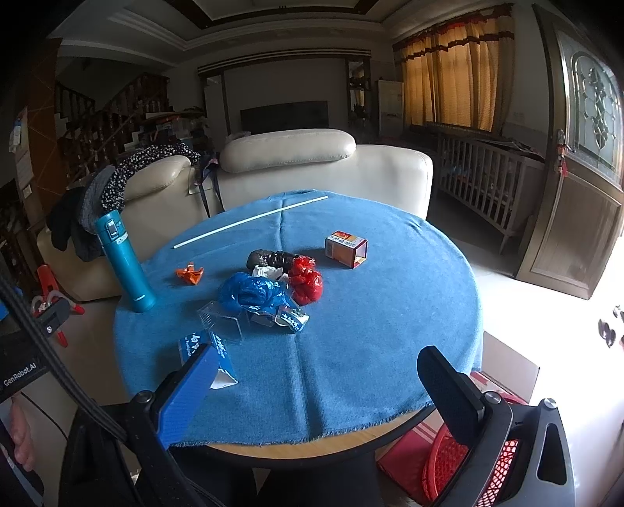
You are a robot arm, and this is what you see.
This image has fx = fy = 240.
Operator: Depth reading at the blue plastic bag at x=250, y=293? Use centimeters. Digits only.
Robot: 37.9
Operator: Camera-to-small red-and-white carton at x=346, y=248 range? Use centimeters. Digits only.
Robot: 49.5
Operator: From the camera, how far is the black bag at x=269, y=257? Use centimeters. Digits only.
Robot: 47.5
Operator: Could you estimate how far the blue cloth at x=371, y=312 is from the camera? Use centimeters. Digits only.
Robot: 40.2
Operator: Which is at less depth: the thin white rod at x=251, y=219 or the orange wrapper at x=190, y=273?
Robot: orange wrapper
